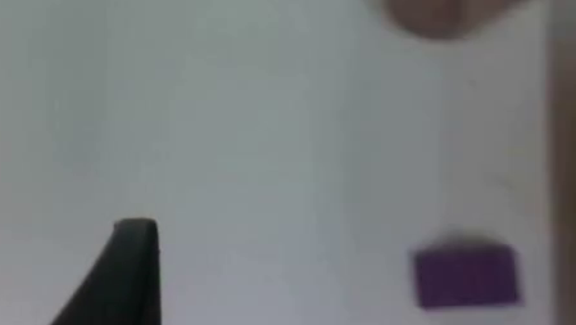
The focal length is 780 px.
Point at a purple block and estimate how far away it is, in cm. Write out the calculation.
Pixel: (467, 275)
Edges: (414, 278), (516, 273)
Span in pixels = √((516 − 414)² + (278 − 273)²) = 102 px
Physical span ≈ 5.6 cm
Distance = focal length × physical span / span in pixels = 780 × 5.6 / 102 = 42.8 cm
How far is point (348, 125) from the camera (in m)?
0.430
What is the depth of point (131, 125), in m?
0.411
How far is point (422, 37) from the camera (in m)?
0.456
